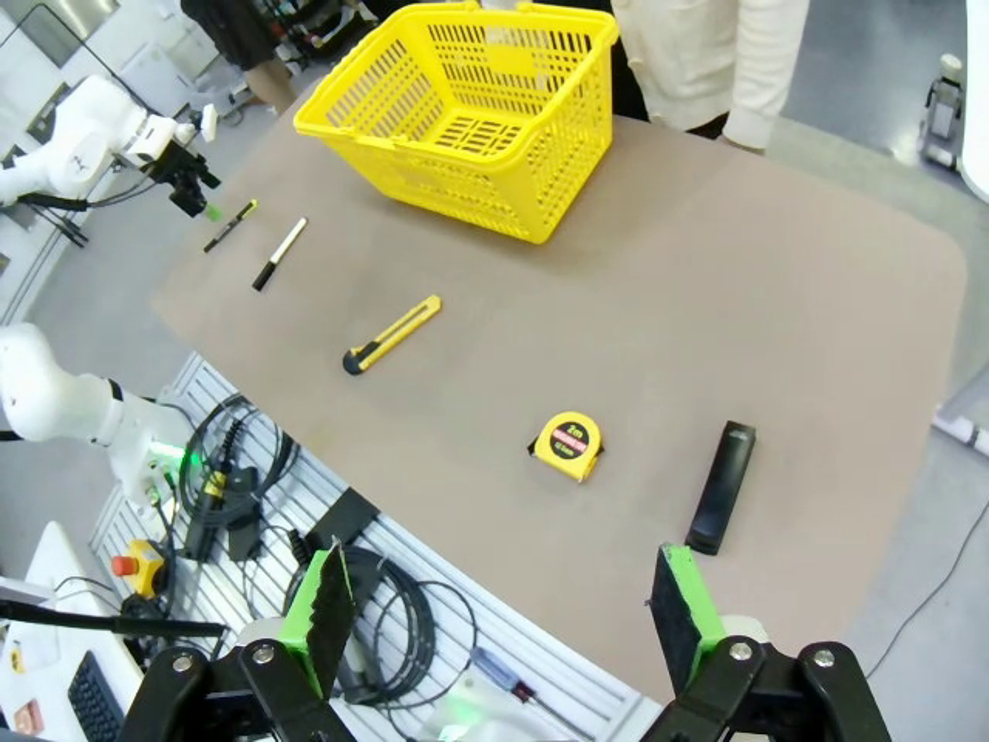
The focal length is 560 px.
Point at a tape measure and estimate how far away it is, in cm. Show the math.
Pixel: (567, 444)
Endpoints: (556, 467), (585, 416)
Apparent size = sqrt((585 - 556)**2 + (467 - 416)**2) = 59 px
Real size ~ 5.7 cm
Distance = focal length * real size / apparent size = 560 * 5.7 / 59 = 54.1 cm
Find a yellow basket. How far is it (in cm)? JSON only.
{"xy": [472, 112], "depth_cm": 78.2}
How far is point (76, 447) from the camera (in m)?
2.268
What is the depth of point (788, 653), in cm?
41.4
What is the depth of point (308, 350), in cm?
72.5
